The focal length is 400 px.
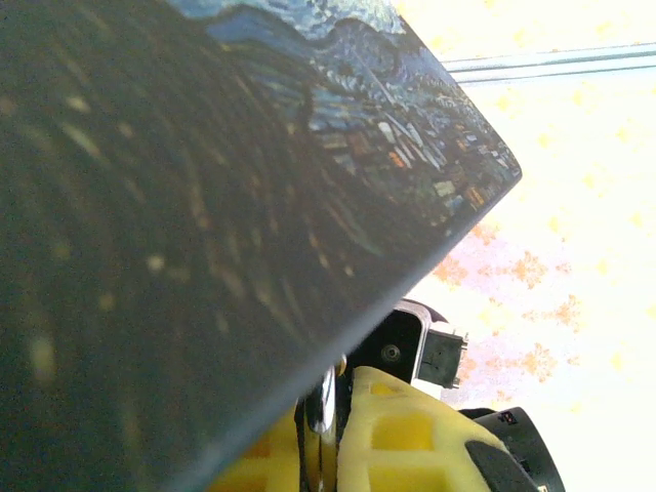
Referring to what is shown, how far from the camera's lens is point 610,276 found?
2.041 ft

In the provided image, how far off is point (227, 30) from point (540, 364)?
68.0 cm

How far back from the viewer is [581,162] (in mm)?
655

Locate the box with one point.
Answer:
(205, 205)

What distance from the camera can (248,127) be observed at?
0.07m

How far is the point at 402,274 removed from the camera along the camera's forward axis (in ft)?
0.23

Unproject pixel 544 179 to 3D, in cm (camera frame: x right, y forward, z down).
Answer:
(36.4, 65.7, -11.0)

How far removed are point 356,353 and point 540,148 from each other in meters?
0.63

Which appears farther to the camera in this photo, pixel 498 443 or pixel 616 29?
pixel 616 29

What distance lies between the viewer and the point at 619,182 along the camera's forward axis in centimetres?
64.3

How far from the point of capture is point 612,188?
64.3 cm

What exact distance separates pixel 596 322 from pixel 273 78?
0.70 metres

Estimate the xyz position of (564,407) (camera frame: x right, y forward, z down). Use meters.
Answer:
(0.362, 0.598, 0.241)

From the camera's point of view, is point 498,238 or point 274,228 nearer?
point 274,228

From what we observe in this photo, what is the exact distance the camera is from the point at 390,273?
69 millimetres

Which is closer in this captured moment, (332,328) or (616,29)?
(332,328)

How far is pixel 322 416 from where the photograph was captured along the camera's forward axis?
0.240ft

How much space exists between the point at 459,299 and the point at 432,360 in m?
0.49
